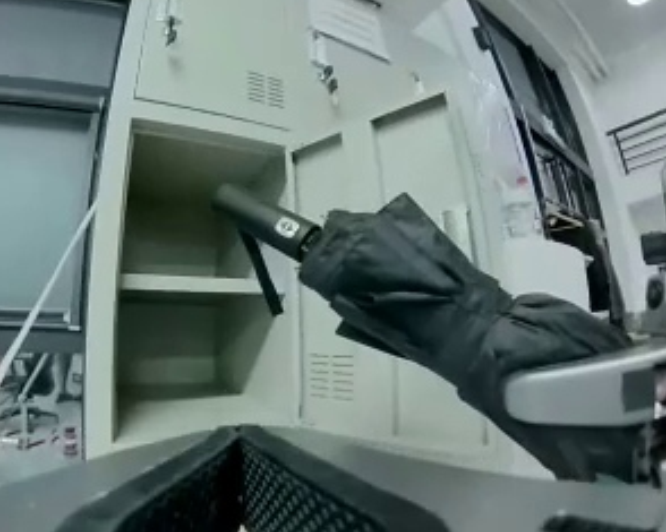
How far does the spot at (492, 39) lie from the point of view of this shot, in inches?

133.3

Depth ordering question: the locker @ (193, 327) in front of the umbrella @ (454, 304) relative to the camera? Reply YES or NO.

NO.

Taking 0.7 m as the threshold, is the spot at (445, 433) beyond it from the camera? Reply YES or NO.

NO.

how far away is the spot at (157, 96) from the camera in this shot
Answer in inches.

15.8

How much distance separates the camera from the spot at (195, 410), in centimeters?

51.7

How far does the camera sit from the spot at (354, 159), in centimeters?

46.2

